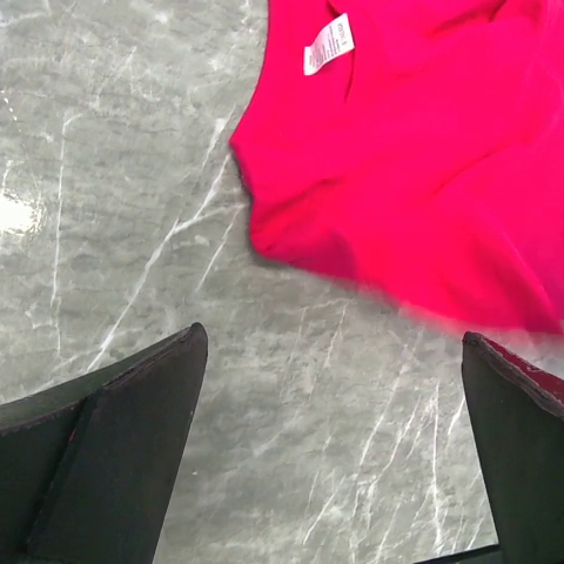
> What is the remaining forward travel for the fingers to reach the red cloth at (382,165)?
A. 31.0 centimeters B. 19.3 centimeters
B.
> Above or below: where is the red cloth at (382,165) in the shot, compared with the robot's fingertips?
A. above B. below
A.
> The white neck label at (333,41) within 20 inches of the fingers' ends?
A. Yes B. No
A.
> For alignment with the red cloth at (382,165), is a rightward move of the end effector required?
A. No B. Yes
B.
